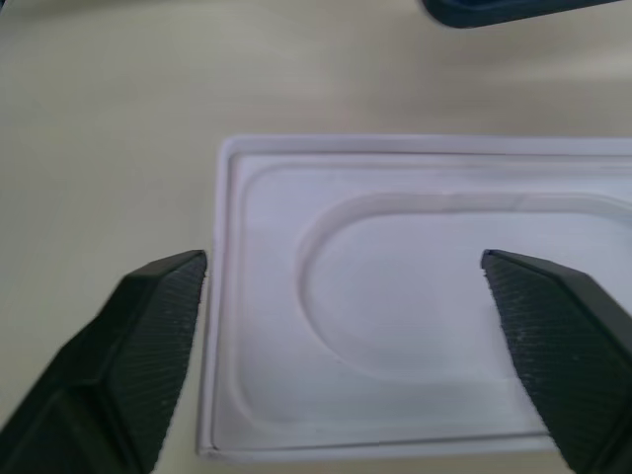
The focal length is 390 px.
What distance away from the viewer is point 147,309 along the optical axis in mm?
66

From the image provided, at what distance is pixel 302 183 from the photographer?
12.5 centimetres

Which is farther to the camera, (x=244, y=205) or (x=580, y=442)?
(x=244, y=205)

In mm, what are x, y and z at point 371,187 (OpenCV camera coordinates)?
(19, -15, 125)

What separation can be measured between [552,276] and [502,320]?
0.070 ft

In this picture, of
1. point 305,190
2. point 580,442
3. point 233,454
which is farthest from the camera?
point 305,190

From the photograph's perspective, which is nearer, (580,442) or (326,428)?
(580,442)

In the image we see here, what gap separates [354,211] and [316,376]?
51 millimetres

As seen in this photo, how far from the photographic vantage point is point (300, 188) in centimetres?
12.4

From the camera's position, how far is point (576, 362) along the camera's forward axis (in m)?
0.07

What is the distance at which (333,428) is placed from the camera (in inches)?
3.66

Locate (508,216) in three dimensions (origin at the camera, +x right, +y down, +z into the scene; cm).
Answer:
(6.4, -0.6, 12.7)

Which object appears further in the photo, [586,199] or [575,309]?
[586,199]

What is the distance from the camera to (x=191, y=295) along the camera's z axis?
0.09 meters

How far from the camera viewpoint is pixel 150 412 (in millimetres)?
65

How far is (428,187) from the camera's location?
125 mm

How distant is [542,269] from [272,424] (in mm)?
69

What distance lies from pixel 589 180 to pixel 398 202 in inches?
2.60

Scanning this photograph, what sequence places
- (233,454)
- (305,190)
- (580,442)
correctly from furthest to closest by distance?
(305,190) → (233,454) → (580,442)

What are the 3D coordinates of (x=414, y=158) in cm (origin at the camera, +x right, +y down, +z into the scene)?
(3.4, -2.5, 12.9)

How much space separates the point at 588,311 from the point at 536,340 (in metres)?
0.02

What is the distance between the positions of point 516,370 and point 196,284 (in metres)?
0.07

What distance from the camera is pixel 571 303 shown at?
6.8 centimetres
